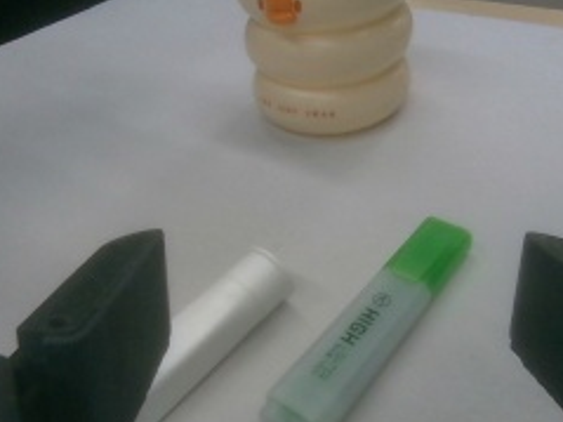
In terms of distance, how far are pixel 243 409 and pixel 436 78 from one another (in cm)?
27.3

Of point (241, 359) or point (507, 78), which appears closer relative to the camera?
point (241, 359)

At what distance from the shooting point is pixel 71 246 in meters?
0.270

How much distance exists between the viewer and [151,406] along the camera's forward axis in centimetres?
17.9

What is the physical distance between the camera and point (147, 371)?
0.087 metres

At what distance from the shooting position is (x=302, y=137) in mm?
325

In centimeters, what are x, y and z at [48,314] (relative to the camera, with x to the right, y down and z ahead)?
(-3.2, 1.4, 7.0)

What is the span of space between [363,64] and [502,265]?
0.441 feet

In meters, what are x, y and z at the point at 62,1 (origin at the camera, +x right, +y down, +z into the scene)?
(-0.336, -0.323, 0.803)

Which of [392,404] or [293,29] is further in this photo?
[293,29]

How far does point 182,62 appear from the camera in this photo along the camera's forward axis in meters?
0.440

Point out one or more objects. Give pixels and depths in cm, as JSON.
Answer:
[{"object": "green highlighter", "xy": [366, 328], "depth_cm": 18.9}, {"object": "white tube", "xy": [213, 328], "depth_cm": 19.2}]

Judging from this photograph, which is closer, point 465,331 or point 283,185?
point 465,331

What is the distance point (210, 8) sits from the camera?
537 mm

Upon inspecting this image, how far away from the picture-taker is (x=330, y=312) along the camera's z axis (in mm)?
215

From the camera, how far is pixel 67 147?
35.2 cm

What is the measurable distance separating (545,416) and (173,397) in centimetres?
13.0

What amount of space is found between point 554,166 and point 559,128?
0.131 feet
